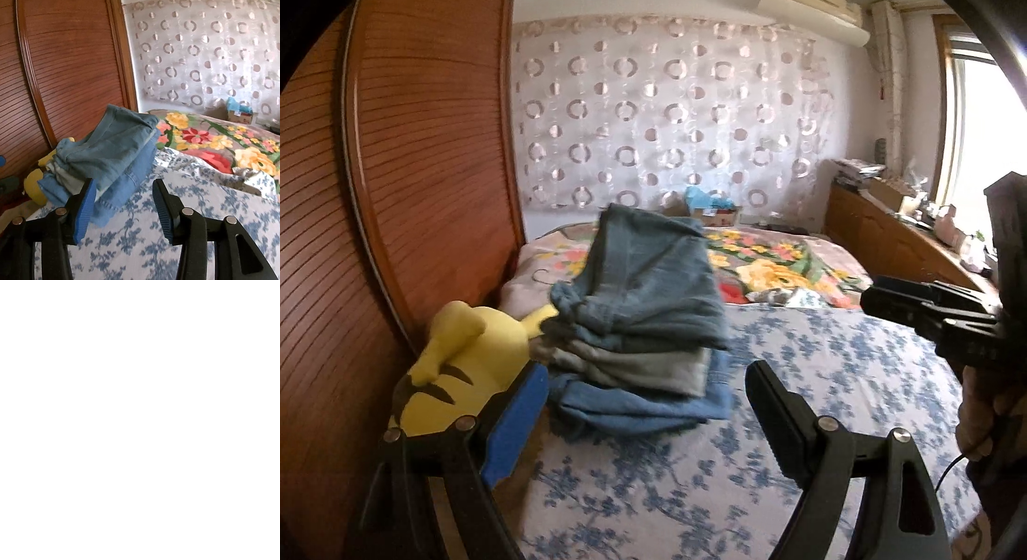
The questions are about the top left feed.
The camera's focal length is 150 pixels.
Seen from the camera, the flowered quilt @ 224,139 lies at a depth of 95.0 centimetres.
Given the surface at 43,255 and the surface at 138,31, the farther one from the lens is the surface at 138,31.
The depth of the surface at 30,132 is 66.0 centimetres.
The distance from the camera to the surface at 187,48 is 152.3 centimetres.
